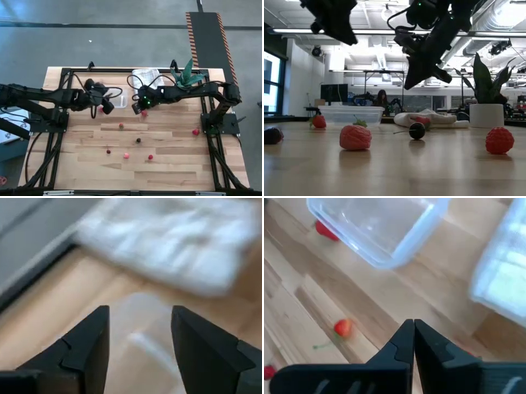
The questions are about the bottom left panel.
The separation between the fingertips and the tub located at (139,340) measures 23.8 centimeters.
